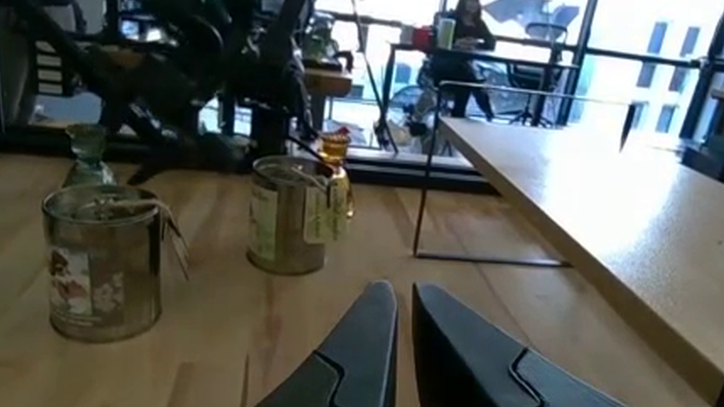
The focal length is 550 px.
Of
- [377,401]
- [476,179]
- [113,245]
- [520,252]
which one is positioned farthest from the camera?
[476,179]

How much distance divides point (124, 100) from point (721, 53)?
4.225 m

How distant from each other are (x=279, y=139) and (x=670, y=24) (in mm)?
3898

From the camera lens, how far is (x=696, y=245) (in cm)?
28.8

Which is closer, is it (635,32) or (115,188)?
(115,188)

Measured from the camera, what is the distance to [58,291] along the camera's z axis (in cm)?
36.5

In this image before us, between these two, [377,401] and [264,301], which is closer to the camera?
[377,401]

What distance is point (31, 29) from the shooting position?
25.84 inches

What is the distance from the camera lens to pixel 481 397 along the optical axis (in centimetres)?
6.5

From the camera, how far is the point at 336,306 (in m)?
0.462

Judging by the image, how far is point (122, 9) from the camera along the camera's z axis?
1.906 metres

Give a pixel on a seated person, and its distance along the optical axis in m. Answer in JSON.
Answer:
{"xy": [468, 21], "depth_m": 3.615}

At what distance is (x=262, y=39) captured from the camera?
0.615m

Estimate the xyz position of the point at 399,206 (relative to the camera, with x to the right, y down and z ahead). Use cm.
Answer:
(4.8, 0.5, 71.1)

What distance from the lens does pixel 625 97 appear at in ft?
12.841

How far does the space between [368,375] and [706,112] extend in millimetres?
4362

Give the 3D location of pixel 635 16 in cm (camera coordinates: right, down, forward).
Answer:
(186.0, -127.3, 374.8)

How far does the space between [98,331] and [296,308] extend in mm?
149
